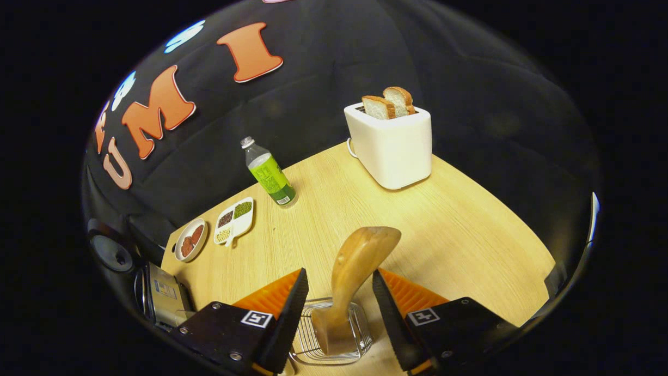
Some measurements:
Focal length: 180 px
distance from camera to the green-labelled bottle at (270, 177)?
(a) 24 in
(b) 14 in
b
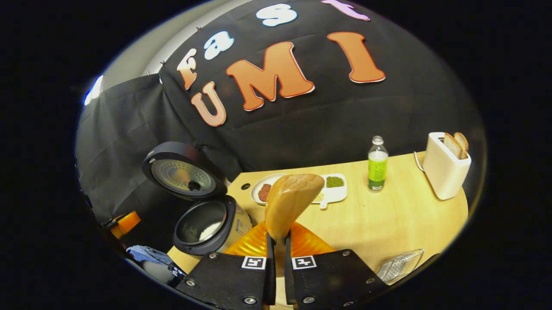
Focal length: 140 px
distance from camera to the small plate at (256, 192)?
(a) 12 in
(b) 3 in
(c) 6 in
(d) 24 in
d
